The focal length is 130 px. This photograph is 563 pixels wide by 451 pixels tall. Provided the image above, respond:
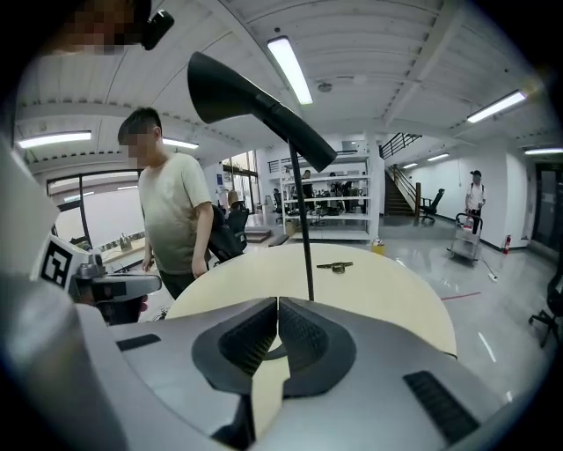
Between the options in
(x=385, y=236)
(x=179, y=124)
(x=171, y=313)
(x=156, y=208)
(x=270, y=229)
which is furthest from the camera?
(x=270, y=229)

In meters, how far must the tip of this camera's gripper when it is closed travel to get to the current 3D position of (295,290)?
0.415

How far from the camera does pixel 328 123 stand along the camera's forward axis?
265.2cm

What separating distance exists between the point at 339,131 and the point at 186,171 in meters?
3.514

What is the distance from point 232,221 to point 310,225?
7.956 ft

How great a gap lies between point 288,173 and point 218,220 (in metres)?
2.606

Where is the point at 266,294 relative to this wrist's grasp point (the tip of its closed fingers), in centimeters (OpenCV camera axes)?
(-3.7, 18.8, 36.2)

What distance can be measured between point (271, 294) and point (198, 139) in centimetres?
390.0

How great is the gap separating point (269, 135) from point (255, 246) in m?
3.045

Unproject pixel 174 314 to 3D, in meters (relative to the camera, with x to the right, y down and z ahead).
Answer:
(-0.366, 0.298, 0.355)

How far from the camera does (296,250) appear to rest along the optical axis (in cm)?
85.3

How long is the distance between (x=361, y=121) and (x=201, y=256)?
404.2 cm

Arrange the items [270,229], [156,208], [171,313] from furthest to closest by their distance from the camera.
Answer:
1. [270,229]
2. [156,208]
3. [171,313]

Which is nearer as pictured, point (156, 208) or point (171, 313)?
point (171, 313)

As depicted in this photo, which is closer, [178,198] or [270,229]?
[178,198]

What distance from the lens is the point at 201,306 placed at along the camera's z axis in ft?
1.339

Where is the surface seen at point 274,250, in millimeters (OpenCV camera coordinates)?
(-26, 138, 886)

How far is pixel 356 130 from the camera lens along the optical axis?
2.507 m

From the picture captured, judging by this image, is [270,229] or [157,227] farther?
[270,229]

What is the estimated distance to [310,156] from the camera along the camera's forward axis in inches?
7.30

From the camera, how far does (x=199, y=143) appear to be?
113.39 inches

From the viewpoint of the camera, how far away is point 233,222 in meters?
1.965

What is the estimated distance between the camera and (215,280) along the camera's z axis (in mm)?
573

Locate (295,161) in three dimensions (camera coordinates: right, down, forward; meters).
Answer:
(0.027, -0.107, 0.195)

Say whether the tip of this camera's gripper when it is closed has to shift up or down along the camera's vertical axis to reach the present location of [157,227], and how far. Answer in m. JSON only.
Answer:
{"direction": "up", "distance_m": 0.067}

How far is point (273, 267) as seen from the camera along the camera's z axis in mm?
665

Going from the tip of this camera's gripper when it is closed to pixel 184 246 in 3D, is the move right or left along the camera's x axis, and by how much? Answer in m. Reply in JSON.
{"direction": "left", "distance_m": 0.557}
